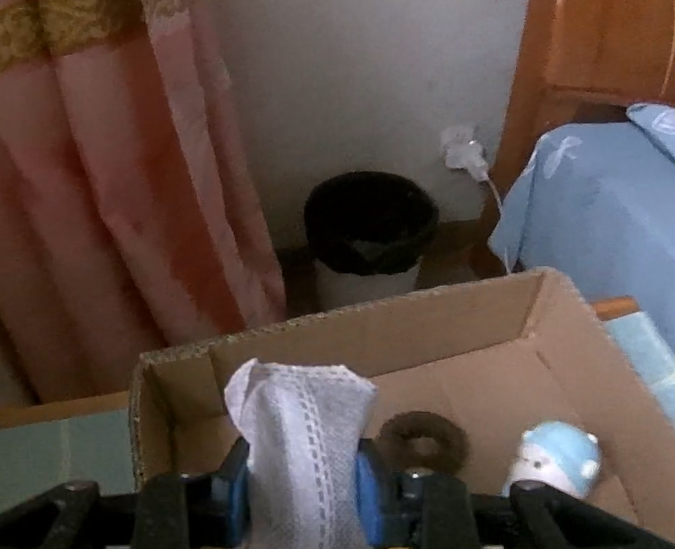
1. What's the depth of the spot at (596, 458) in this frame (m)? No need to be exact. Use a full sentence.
Seen from the camera, the spot at (596, 458) lies at a depth of 0.22 metres.
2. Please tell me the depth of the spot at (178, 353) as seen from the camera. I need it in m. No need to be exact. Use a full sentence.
The distance between the lens and the spot at (178, 353) is 0.25 metres.
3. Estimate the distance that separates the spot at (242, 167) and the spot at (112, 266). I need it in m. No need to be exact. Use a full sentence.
The segment joining the spot at (242, 167) and the spot at (112, 266) has a length of 0.27 metres.
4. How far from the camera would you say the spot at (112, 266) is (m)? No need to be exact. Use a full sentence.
The spot at (112, 266) lies at roughly 0.52 metres from the camera.
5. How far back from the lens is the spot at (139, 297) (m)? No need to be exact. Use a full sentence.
Relative to the camera, the spot at (139, 297) sits at a depth of 0.56 metres.
